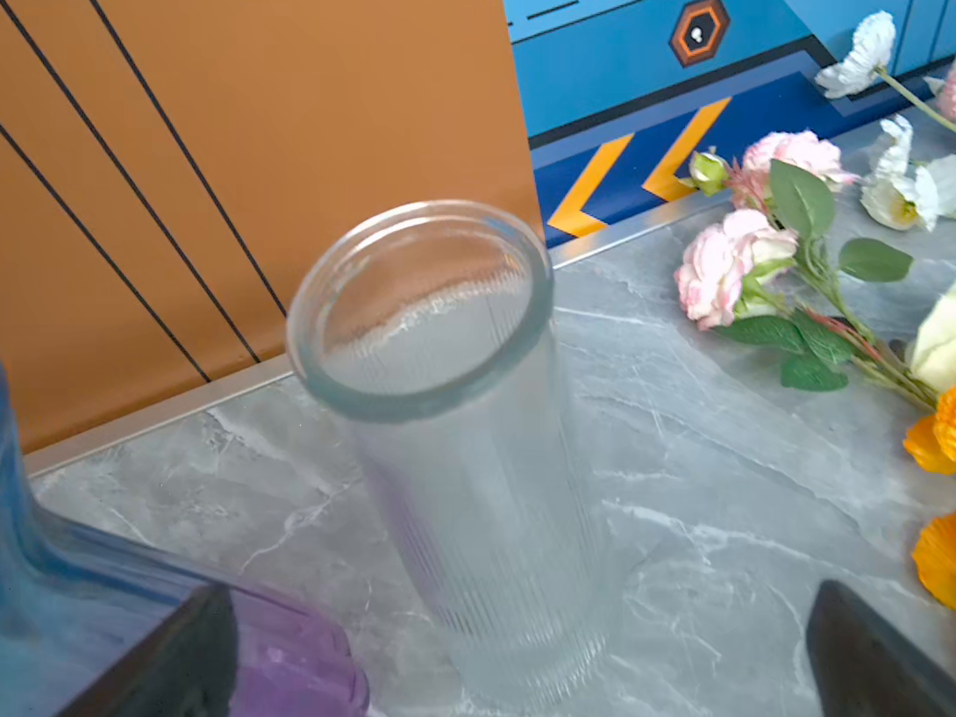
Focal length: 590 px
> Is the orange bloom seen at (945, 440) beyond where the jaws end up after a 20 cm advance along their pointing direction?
No.
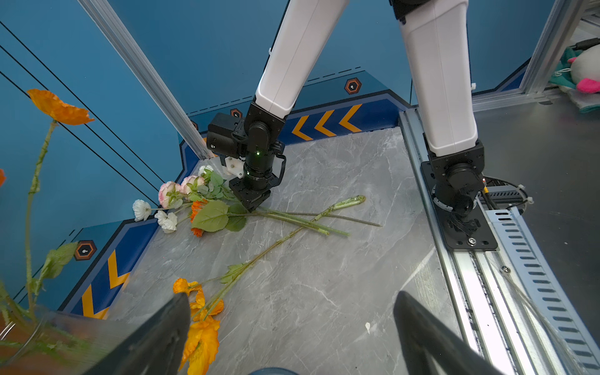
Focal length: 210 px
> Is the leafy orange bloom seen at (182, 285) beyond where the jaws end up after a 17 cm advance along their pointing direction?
Yes.
